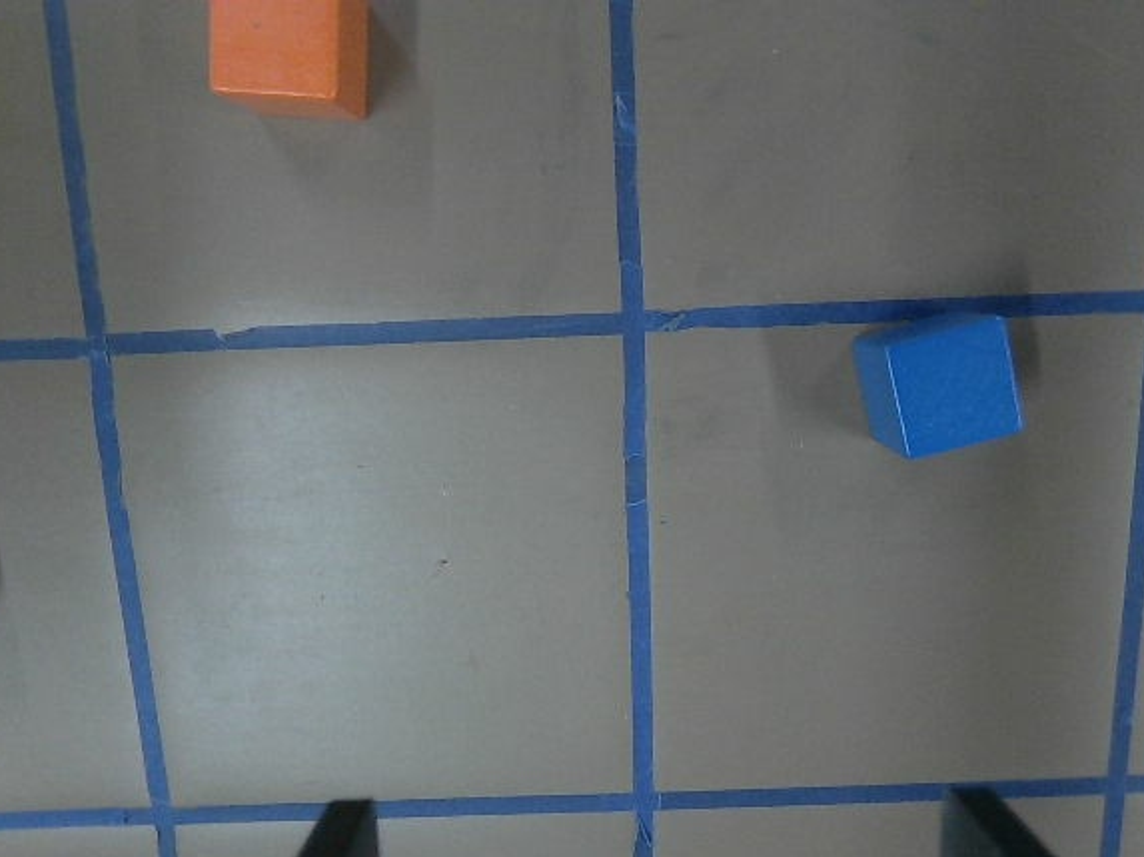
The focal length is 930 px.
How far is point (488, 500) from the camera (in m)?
0.437
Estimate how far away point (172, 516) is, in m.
0.439
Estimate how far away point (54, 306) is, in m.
0.420
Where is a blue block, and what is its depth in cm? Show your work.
Location: (937, 378)
Opposite edges: (865, 401), (1014, 368)
Size in the image = √((1014 - 865)² + (401 - 368)²) = 153 px
Physical size ≈ 6.1 cm
Distance from the camera = focal length · physical size / size in the image = 930 · 6.1 / 153 = 37.1 cm
